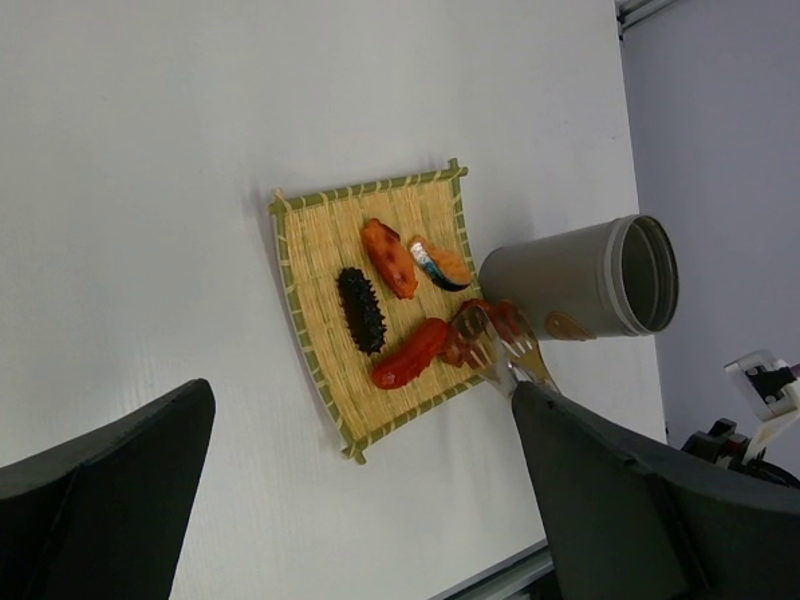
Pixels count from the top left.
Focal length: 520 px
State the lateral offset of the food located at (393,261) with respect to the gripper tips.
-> Right by 1.7 cm.
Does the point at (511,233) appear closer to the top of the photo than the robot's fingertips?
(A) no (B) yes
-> (B) yes
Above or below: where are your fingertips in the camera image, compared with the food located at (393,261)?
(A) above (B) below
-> (B) below
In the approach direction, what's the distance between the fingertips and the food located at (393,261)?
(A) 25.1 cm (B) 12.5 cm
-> (A) 25.1 cm
